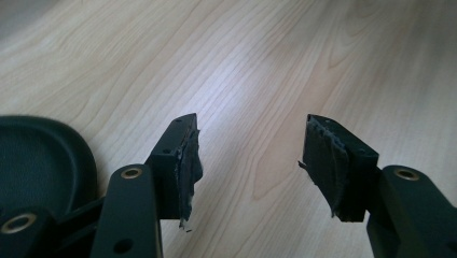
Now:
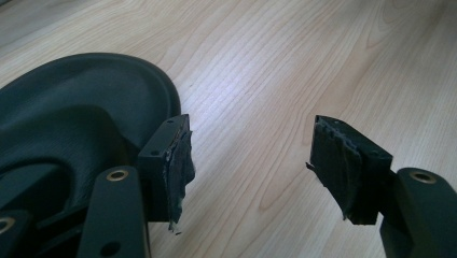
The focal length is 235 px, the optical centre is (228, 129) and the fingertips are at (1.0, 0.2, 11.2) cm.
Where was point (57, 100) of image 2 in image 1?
out of view
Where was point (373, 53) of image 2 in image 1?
[337, 73]
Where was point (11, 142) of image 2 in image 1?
out of view
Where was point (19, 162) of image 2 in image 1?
out of view
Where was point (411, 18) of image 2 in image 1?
[378, 27]
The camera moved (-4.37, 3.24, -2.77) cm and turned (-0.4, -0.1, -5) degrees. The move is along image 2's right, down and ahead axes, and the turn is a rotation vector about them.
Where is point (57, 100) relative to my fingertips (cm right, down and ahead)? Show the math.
Match in image 1: out of view, so can't triangulate
Estimated depth: about 14.8 cm
Right of the camera = (x - centre x) * depth / focal length = (57 - 228) * 14.8 / 235 = -10.8 cm
Down from the camera = (y - centre y) * depth / focal length = (100 - 129) * 14.8 / 235 = -1.8 cm
From the fingertips = (right, down, depth) - fingertips = (-10.8, -1.8, 14.8) - (1.0, 0.2, 11.2) = (-11.8, -2.0, 3.6) cm
Between the fingers? no
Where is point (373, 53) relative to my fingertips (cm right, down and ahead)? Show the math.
Match in image 1: (337, 73)
Lens distortion: small
Without the rotation = (337, 73) rotated by (0.4, 0.1, 5) degrees = (342, 81)
Disparity in x = 342 - 373 = -31 px
Pixels from centre = 342 - 228 = 114 px
Depth = (focal length * move right - pixels from centre * move ahead) / disparity = (235 * (-4.37) - 114 * (-2.77)) / (-31) = (-1026.95 - (-315.78)) / (-31) = -711.17 / (-31) = 22.9 cm
Right of the camera = (x - centre x) * depth / focal length = (373 - 228) * 22.9 / 235 = 14.1 cm
Down from the camera = (y - centre y) * depth / focal length = (53 - 129) * 22.9 / 235 = -7.4 cm
From the fingertips = (right, down, depth) - fingertips = (14.1, -7.4, 22.9) - (1.0, 0.2, 11.2) = (13.1, -7.6, 11.7) cm
Between the fingers? no
